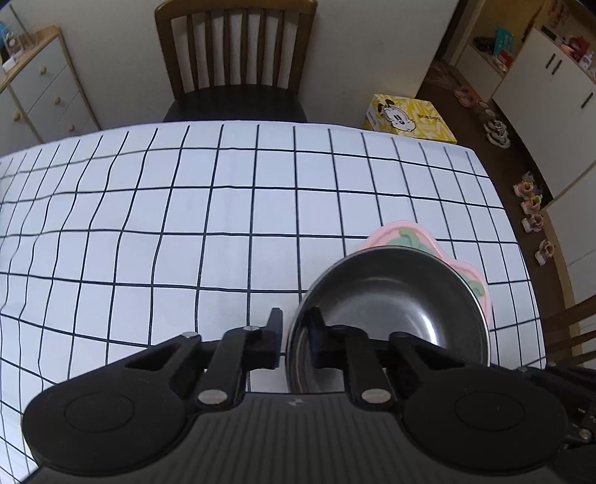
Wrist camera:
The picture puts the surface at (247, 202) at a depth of 23.6 cm.
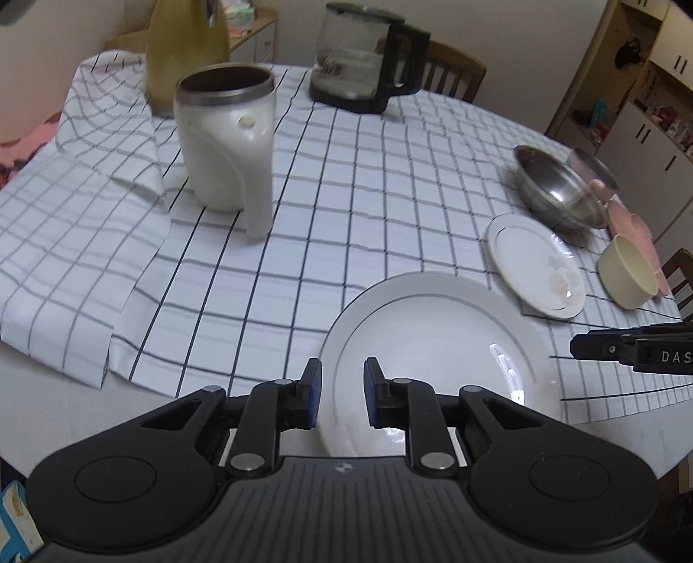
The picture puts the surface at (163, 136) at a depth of 37.4 cm.
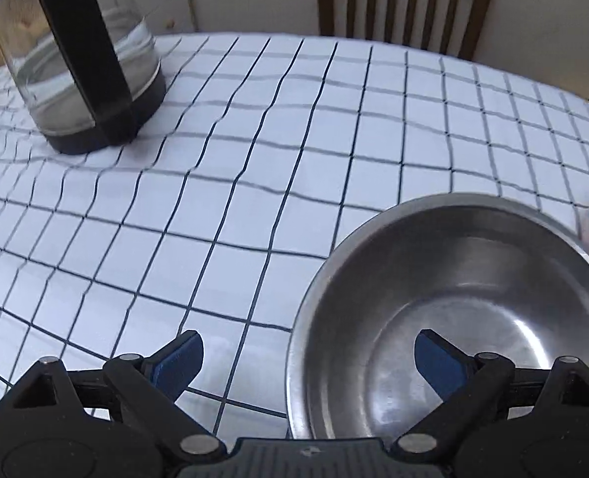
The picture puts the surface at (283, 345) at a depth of 19.9 cm.
